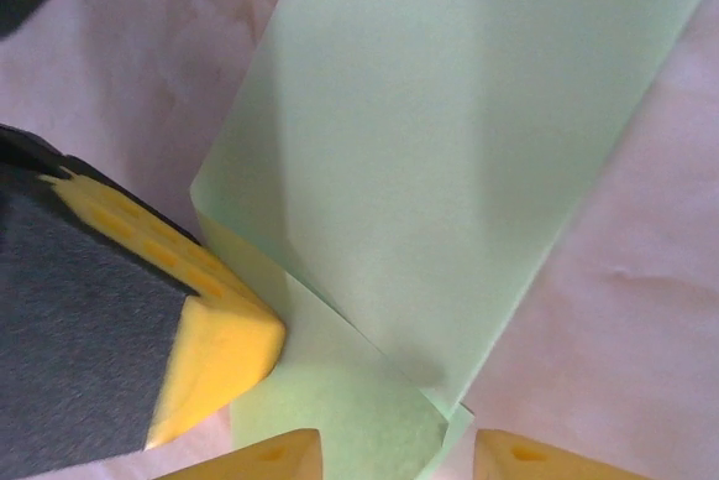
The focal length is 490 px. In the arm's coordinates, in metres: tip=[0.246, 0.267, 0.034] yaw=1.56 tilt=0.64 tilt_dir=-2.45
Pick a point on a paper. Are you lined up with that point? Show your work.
Paper: at (424, 121)
Spot straight below the gripper: (442, 420)
Error right in the picture ≈ -0.004 m
Error up in the picture ≈ 0.071 m
Picture right, in the arm's axes = (cos(yaw), sin(yaw)) = (cos(1.56), sin(1.56)) = (0.011, 1.000)
Picture up, in the arm's axes = (-sin(yaw), cos(yaw)) = (-1.000, 0.011)
Move = error right × picture right + error up × picture up = -0.004 × (0.011, 1.000) + 0.071 × (-1.000, 0.011) = (-0.071, -0.003) m
Goal = tip + move = (0.246, 0.267) + (-0.071, -0.003) = (0.175, 0.264) m
Distance to move = √((-0.071)² + (-0.003)²) = 0.071 m
Lined up (within 0.02 m)? 0.071 ≥ 0.02, so no
